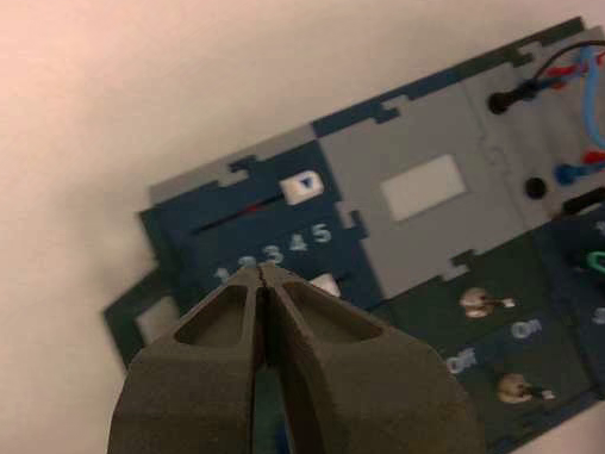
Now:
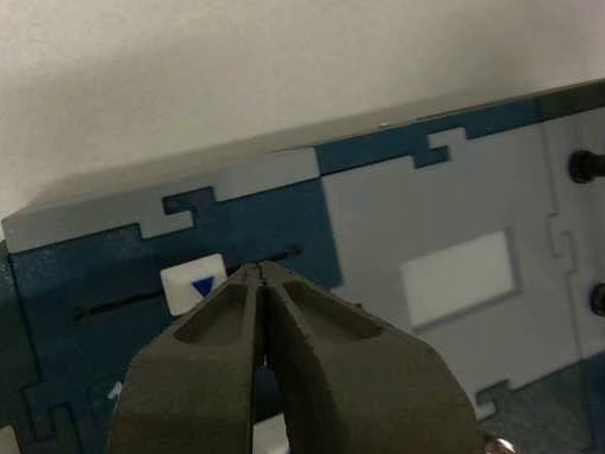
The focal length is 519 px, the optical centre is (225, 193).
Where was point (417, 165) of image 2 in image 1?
[378, 121]
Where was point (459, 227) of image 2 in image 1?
[415, 155]
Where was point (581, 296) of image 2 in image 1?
[518, 188]
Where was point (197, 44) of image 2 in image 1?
[237, 81]
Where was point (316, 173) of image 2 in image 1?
[314, 137]
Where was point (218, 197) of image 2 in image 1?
[259, 159]
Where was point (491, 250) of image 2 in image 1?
[442, 167]
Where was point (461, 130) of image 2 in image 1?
[403, 96]
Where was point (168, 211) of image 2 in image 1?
[233, 171]
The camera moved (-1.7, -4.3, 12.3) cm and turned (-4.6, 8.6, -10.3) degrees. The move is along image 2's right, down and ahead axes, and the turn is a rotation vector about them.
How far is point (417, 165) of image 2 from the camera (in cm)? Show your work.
Same point in image 1: (378, 121)
Lens distortion: small
Corrected for the turn = (378, 121) rotated by (4.6, -8.6, 10.3) degrees = (312, 103)
Parallax in x = 312 − 417 = -105 px
Pixels from centre = 312 − 225 = 87 px
Depth = (focal length × move right − pixels from centre × move ahead) / parallax = (519 × (-1.7) − 87 × 12.3) / (-105) = (-882.3 − 1070.1) / (-105) = -1952.4 / (-105) = 18.6 cm
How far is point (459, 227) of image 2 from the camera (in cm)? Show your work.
Same point in image 1: (415, 155)
Lens distortion: small
Corrected for the turn = (415, 155) rotated by (4.6, -8.6, 10.3) degrees = (339, 142)
Parallax in x = 339 − 459 = -120 px
Pixels from centre = 339 − 225 = 114 px
Depth = (focal length × move right − pixels from centre × move ahead) / parallax = (519 × (-1.7) − 114 × 12.3) / (-120) = (-882.3 − 1402.2) / (-120) = -2284.5 / (-120) = 19.0 cm
